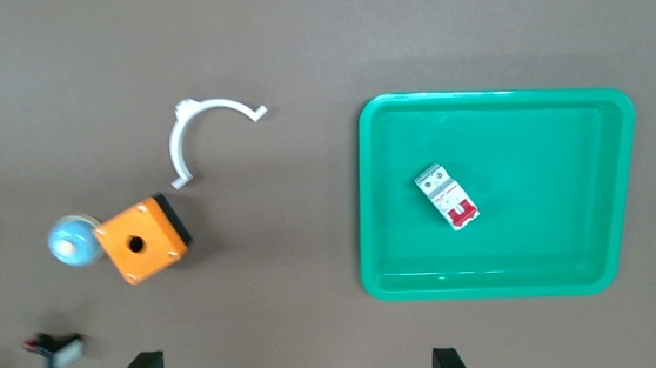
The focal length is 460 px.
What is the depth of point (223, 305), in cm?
62.4
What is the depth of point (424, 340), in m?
0.634
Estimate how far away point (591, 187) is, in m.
0.582
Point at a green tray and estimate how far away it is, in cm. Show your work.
Pixel: (541, 158)
Endpoints: (360, 198), (626, 191)
Size in the image = √((626 − 360)² + (198 − 191)²) = 266 px
Physical size ≈ 33.3 cm
Distance from the camera = focal length × physical size / size in the image = 460 × 33.3 / 266 = 57.6 cm
